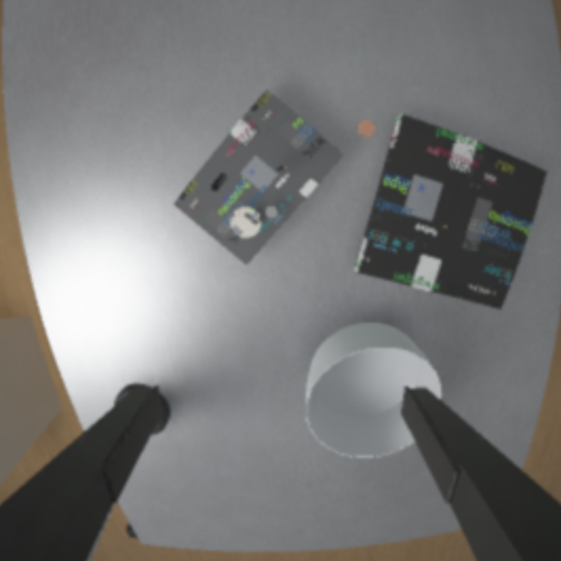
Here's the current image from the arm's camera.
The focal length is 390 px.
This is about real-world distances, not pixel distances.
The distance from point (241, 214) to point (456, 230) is 25.7 cm.
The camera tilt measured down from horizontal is 72 degrees.
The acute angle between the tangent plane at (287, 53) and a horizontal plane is 0 degrees.
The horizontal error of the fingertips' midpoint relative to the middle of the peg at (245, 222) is 5.5 cm.
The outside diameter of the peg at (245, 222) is 3.4 cm.
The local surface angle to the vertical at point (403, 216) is 90 degrees.
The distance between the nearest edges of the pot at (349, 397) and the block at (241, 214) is 14.3 cm.
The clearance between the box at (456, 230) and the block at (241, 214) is 5.2 cm.
